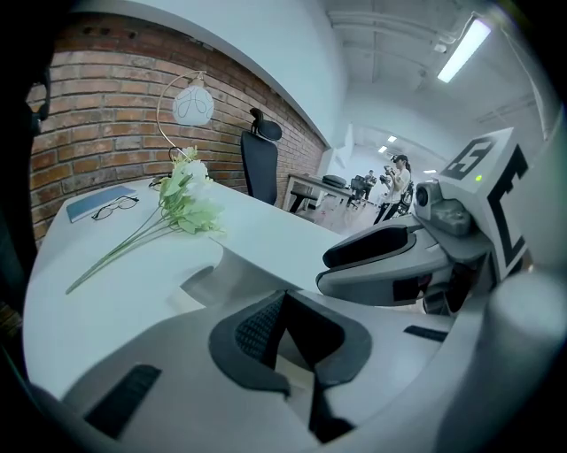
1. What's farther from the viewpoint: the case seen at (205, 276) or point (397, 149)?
Point (397, 149)
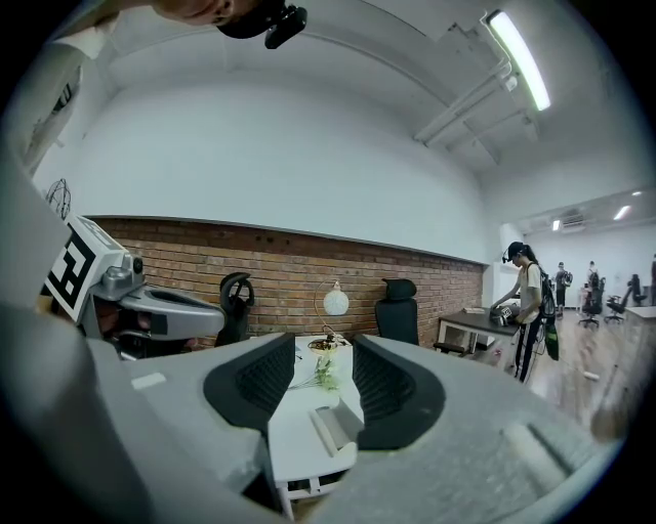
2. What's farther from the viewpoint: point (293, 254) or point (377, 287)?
Point (377, 287)
